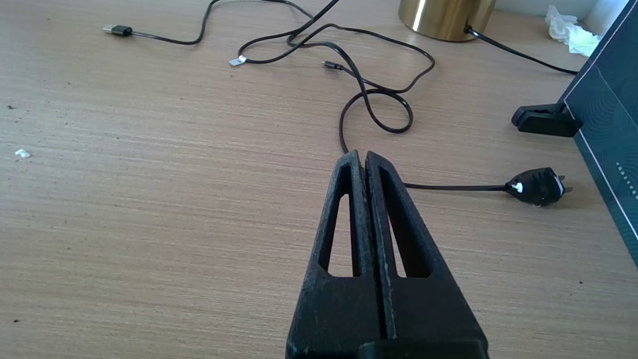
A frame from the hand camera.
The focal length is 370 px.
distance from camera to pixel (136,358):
22.2 cm
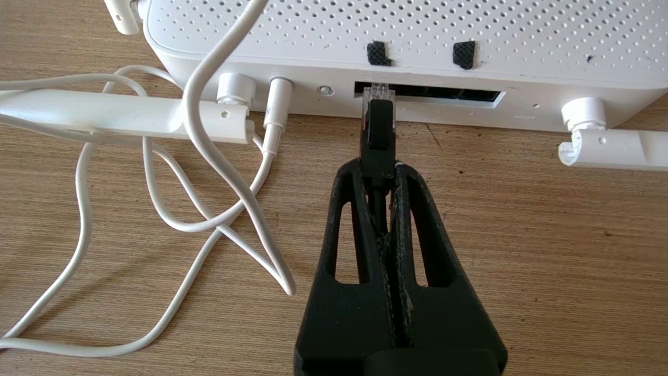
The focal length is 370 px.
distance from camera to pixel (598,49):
12.0 cm
